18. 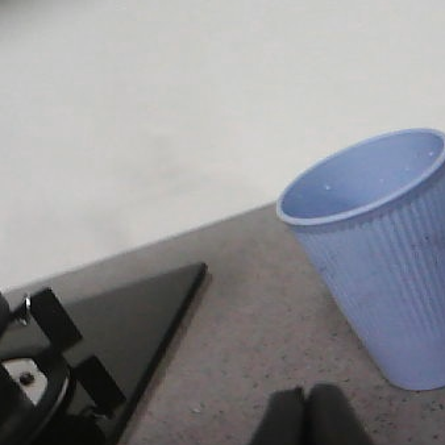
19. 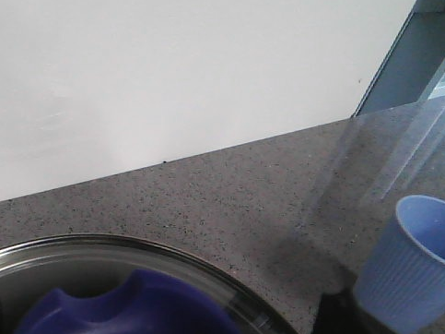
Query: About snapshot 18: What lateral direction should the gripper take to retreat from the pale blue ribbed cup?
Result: Left
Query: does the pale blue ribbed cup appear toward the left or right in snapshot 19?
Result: Right
